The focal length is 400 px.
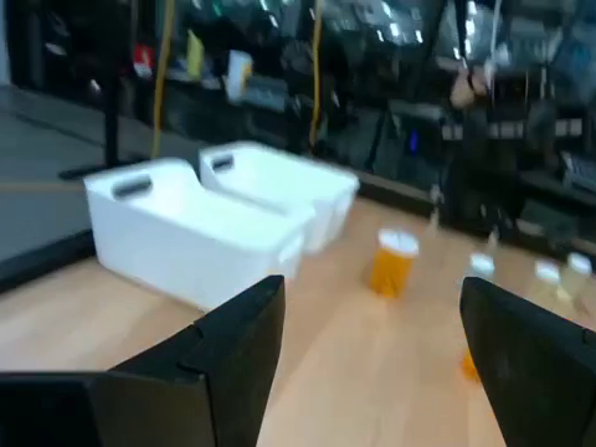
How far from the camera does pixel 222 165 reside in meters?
0.59

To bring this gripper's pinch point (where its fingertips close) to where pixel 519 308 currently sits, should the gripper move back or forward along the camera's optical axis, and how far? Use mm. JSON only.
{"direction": "back", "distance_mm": 30}

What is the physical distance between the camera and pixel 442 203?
727 mm

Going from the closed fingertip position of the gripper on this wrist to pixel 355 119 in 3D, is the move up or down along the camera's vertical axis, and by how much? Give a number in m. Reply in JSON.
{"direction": "up", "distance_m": 0.637}

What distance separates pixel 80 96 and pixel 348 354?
4.33 meters

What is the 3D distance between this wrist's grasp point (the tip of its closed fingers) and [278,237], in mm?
254

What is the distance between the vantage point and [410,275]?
0.52m

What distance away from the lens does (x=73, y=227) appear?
217.0cm

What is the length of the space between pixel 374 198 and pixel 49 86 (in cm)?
413.8

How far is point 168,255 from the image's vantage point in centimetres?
37.2

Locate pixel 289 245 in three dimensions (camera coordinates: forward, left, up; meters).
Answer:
(0.385, 0.007, -0.021)

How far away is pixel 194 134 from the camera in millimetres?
3203

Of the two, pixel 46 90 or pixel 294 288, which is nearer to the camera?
pixel 294 288

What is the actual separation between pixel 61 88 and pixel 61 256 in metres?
4.20

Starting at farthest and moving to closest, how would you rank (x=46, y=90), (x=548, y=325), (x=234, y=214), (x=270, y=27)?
1. (x=46, y=90)
2. (x=270, y=27)
3. (x=234, y=214)
4. (x=548, y=325)

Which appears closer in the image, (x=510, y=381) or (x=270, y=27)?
(x=510, y=381)

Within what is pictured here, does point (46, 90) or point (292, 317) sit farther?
point (46, 90)

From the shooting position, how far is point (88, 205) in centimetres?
39.2

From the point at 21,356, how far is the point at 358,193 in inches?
23.05

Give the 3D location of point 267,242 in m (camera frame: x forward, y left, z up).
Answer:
(0.350, 0.025, -0.017)

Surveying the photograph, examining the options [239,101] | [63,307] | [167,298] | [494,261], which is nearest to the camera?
[63,307]

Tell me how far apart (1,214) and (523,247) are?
242.1cm

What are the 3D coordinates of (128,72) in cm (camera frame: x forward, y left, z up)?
(236.0, 94.5, 84.9)

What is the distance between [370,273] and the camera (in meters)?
0.50

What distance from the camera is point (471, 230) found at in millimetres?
688

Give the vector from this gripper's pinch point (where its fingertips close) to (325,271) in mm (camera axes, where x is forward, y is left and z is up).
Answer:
(379, -14, -38)

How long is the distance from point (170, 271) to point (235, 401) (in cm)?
32.4
